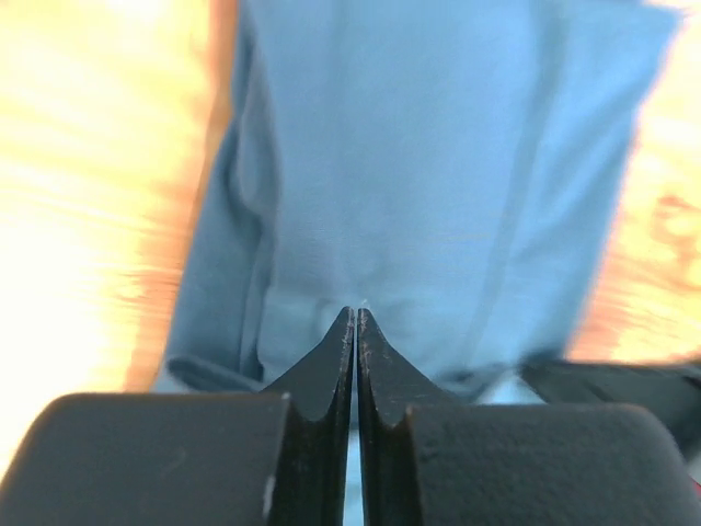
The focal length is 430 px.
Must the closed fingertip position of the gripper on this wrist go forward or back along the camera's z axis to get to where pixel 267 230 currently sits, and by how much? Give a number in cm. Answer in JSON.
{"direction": "forward", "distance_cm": 2.9}

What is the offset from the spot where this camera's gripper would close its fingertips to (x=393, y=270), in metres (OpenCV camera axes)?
(0.019, -0.018, 0.061)

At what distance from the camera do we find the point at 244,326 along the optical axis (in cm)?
18.1

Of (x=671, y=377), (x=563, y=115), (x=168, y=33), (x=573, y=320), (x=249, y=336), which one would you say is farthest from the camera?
(x=573, y=320)

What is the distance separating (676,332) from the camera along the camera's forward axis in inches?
13.90

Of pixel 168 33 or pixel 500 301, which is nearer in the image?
pixel 168 33

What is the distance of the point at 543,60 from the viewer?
0.232 metres

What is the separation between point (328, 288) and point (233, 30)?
11.0 cm

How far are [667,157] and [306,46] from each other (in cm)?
28.2

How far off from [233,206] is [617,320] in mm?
284

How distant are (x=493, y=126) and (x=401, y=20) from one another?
0.072 m

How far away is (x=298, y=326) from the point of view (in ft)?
0.615

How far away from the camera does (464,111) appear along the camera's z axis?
0.707 feet

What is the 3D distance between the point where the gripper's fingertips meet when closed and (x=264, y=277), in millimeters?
53

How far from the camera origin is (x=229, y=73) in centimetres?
16.4

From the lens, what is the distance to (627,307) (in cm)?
31.4

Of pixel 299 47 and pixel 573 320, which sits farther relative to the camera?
pixel 573 320

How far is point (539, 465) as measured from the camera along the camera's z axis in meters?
0.031

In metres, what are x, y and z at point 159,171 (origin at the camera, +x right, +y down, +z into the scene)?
(-0.074, -0.035, 0.158)

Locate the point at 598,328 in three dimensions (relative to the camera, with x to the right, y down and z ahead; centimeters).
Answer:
(17.1, 4.4, 30.1)

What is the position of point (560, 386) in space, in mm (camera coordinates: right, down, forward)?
(114, 68, 239)

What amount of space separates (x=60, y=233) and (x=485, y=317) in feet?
0.662

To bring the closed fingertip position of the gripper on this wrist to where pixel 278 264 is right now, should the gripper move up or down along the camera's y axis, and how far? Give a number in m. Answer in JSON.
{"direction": "up", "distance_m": 0.021}

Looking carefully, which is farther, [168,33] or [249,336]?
[249,336]

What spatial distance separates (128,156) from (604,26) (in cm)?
26.3

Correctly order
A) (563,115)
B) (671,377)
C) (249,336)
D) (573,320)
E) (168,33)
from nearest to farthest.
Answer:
(168,33) < (249,336) < (671,377) < (563,115) < (573,320)

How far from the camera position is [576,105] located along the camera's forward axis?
24.6 cm
